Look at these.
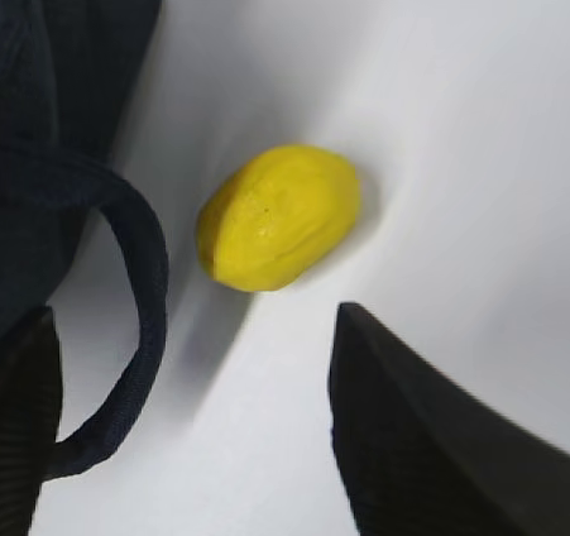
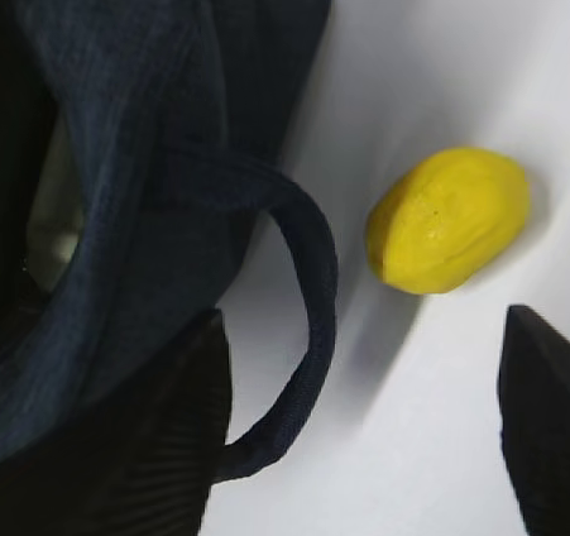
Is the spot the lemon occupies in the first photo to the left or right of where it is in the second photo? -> left
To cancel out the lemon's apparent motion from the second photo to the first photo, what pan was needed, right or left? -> left
